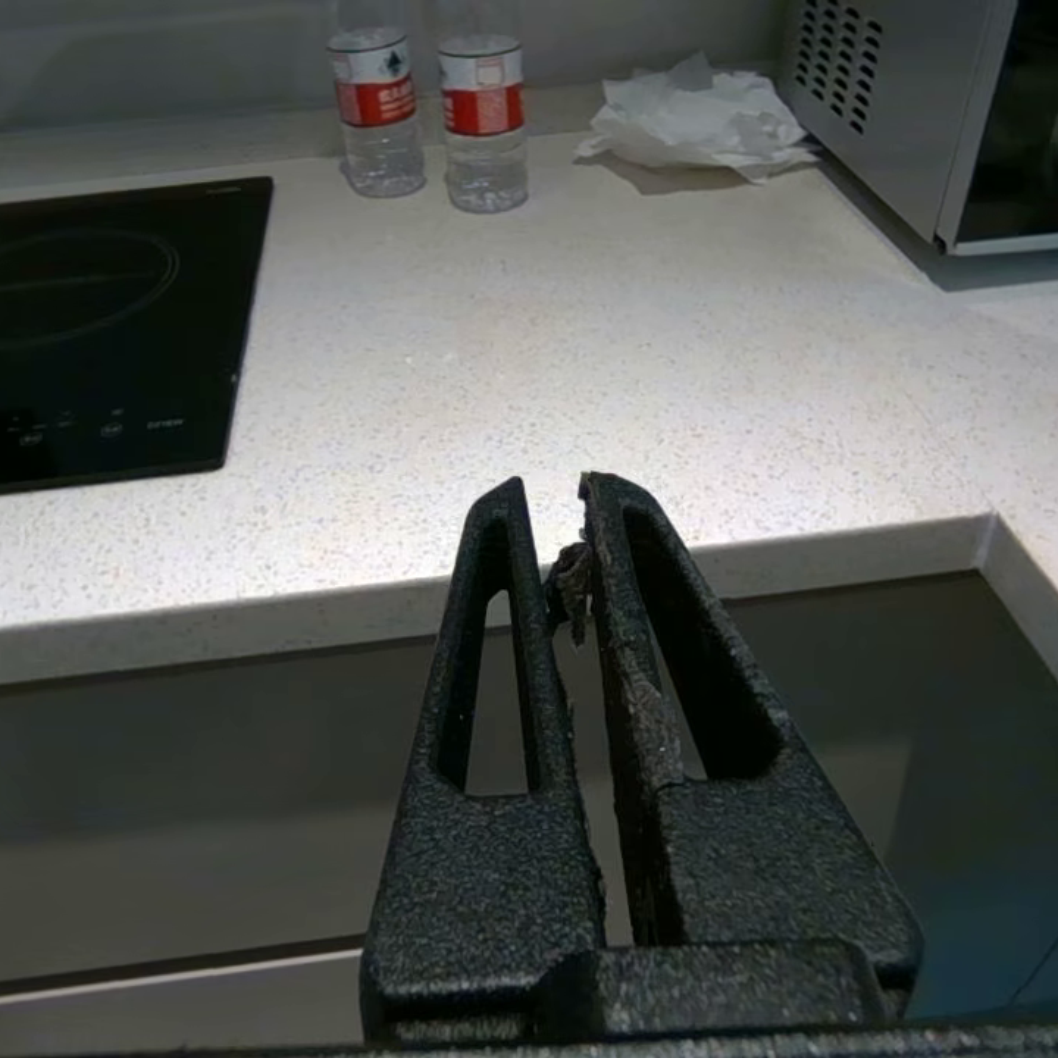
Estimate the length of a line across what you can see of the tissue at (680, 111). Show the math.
Actual size ≈ 17.3 cm
Edge pixels: (607, 101), (802, 128)
Apparent size = √((802 - 607)² + (128 - 101)²) = 197 px
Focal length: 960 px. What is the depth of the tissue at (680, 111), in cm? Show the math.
Distance from the camera = focal length · actual size / apparent size = 960 · 17.3 / 197 = 84.3 cm
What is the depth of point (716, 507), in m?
0.489
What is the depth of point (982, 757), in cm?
63.6
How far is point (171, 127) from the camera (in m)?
0.884
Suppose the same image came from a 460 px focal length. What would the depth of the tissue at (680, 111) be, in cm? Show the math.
Distance from the camera = focal length · actual size / apparent size = 460 · 17.3 / 197 = 40.4 cm
